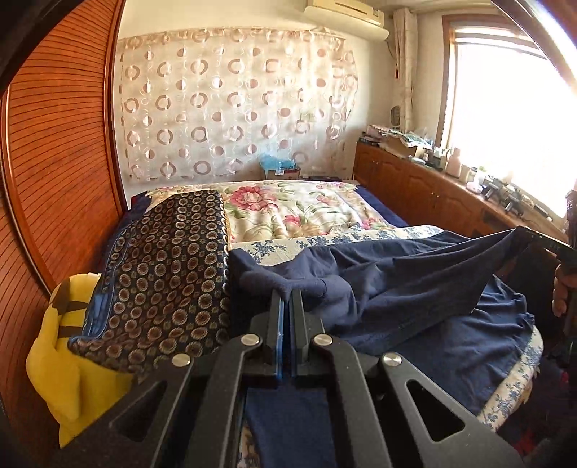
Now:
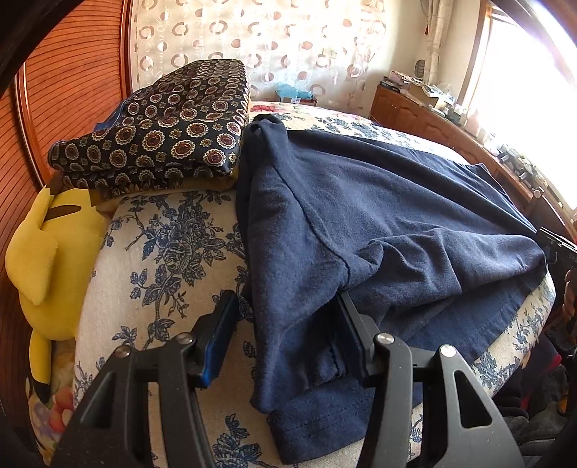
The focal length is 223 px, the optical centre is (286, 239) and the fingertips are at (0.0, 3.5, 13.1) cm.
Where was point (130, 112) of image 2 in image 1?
[123, 284]
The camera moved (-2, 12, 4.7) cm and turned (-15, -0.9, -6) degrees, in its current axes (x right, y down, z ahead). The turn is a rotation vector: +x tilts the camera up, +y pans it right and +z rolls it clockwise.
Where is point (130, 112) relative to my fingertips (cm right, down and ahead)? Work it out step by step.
In image 1: (123, 284)
Lens distortion: too large to triangulate
Depth by eye ≈ 17.2 cm
Right of the camera ≈ -17.6 cm
Down from the camera ≈ -14.2 cm
From the fingertips = (right, down, depth) − fingertips = (-17.6, -14.2, 17.2) − (0.0, 3.5, 13.1) = (-17.6, -17.7, 4.1) cm
Would the fingertips close on that exact spot? no
